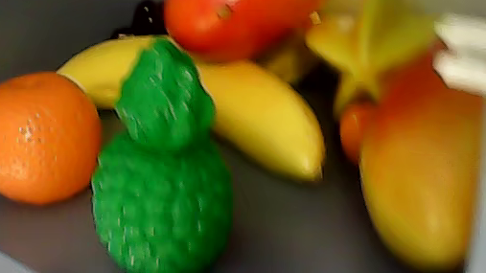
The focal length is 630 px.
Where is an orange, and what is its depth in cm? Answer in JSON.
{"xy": [35, 129], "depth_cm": 22.1}
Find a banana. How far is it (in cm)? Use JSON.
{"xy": [263, 117], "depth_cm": 24.4}
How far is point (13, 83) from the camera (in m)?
0.237
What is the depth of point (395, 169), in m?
0.184
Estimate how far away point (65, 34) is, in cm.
32.1
